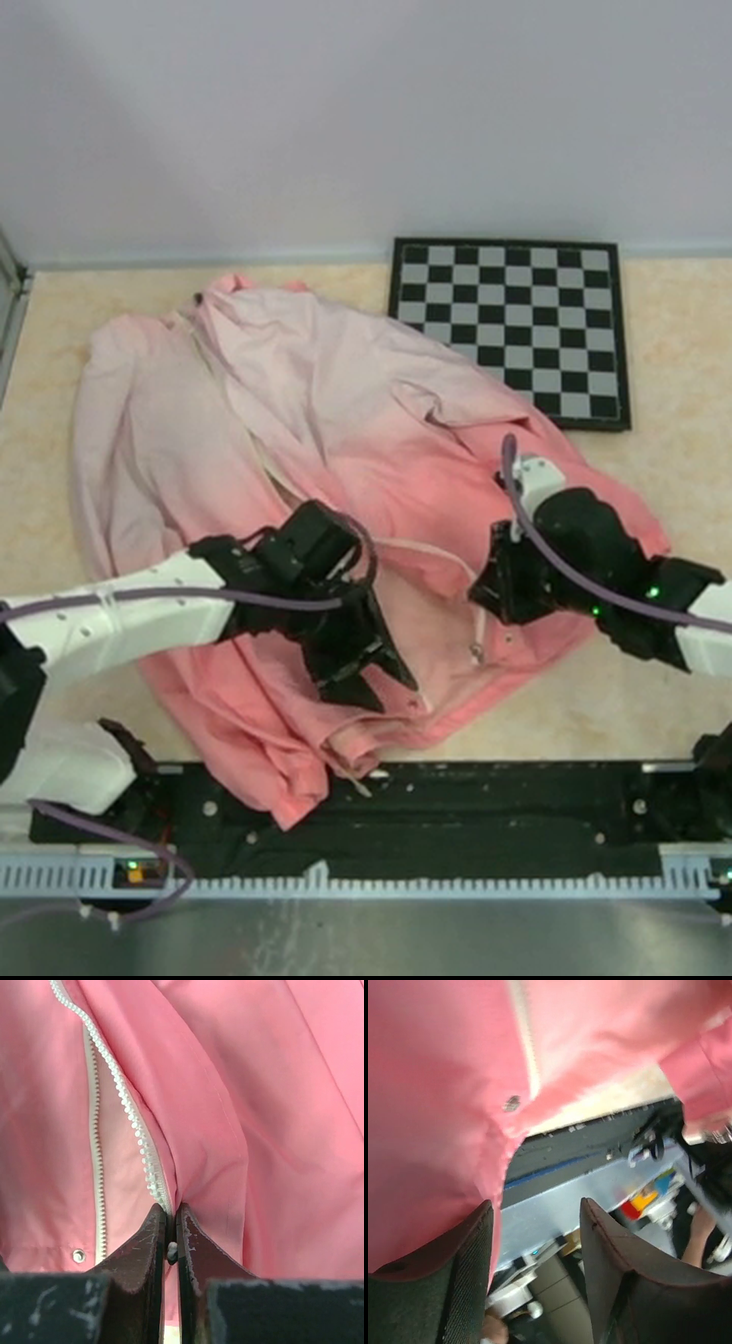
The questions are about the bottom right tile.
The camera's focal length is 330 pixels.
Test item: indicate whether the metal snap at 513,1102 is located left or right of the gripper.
Easy: left.
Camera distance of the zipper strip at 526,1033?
Roughly 5.4 in.
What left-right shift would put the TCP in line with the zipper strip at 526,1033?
Best guess: 0.2 in left.
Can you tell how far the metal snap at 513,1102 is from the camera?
Close to 6.7 in.
